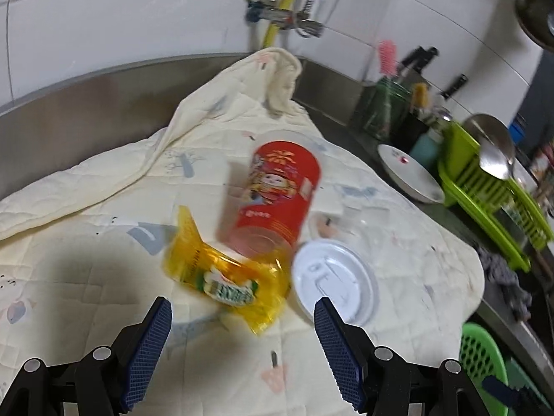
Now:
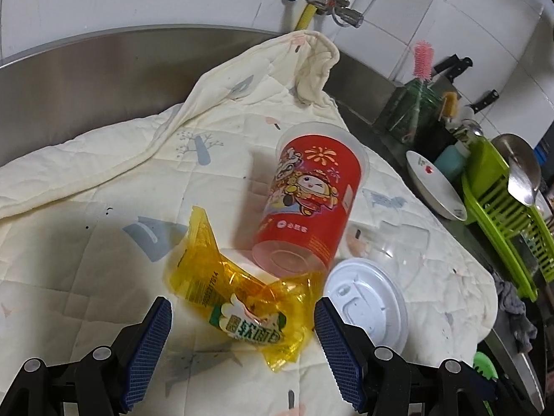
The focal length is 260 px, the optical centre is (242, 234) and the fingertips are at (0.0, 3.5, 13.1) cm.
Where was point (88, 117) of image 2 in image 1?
[87, 146]
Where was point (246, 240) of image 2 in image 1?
[227, 233]
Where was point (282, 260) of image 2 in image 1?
[255, 243]
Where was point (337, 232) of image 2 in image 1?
[299, 217]
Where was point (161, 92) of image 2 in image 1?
[148, 119]
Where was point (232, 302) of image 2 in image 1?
[211, 271]
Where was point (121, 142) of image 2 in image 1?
[118, 164]
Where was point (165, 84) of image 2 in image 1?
[151, 112]
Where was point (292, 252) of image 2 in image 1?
[261, 235]
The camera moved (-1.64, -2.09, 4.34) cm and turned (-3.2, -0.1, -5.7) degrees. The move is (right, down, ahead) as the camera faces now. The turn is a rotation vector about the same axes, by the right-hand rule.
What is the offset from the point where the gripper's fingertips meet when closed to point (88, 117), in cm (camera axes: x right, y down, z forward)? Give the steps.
Match in image 1: (87, 146)
Lens distortion: too large to triangulate
Depth by eye ≈ 20.2 cm
Right of the camera ≈ -15.1 cm
Down from the camera ≈ -11.5 cm
From the fingertips = (right, down, depth) − fingertips = (-15.1, -11.5, 20.2) − (0.0, 3.5, 13.1) = (-15.1, -15.0, 7.1) cm
Between the fingers? no
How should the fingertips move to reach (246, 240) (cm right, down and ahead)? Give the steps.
Match in image 1: (227, 233)
Lens distortion: small
Without the rotation = (227, 233) rotated by (3.2, 0.1, 5.7) degrees = (228, 217)
Disparity in y = 217 − 240 = -23 px
Pixels from centre = 217 − 234 = -17 px
Depth = (focal length × move down − pixels from centre × move ahead) ÷ disparity = (260 × (-2.09) − (-17) × 4.34) ÷ (-23) = (-543.4 − (-73.78)) ÷ (-23) = -469.62 ÷ (-23) = 20.4 cm
Right of the camera = (x − centre x) × depth ÷ focal length = (246 − 242) × 20.4 ÷ 260 = 0.3 cm
Down from the camera = (y − centre y) × depth ÷ focal length = (240 − 234) × 20.4 ÷ 260 = 0.5 cm
From the fingertips = (right, down, depth) − fingertips = (0.3, 0.5, 20.4) − (0.0, 3.5, 13.1) = (0.3, -3.0, 7.3) cm
Between the fingers? no
